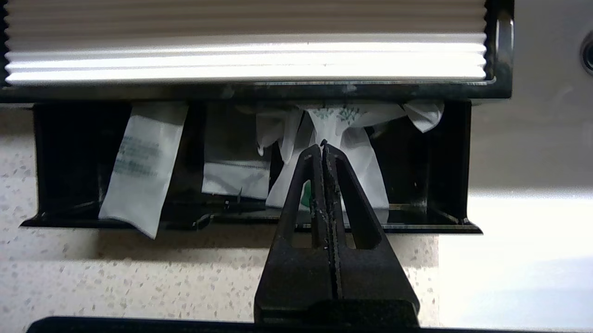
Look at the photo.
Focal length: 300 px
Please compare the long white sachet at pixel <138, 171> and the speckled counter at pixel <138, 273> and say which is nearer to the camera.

long white sachet

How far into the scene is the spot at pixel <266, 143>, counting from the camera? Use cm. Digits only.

15.9

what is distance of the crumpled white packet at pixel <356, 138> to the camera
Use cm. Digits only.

15.8

